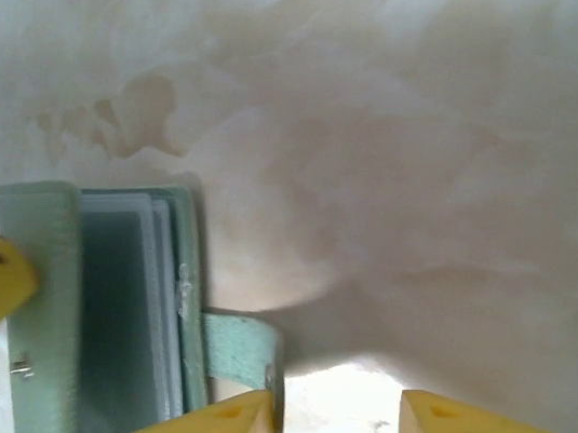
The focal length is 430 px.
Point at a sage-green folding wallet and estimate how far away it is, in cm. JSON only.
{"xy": [116, 349], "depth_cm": 13.7}
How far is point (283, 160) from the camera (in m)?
0.119
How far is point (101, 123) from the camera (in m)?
0.151
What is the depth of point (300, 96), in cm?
11.4
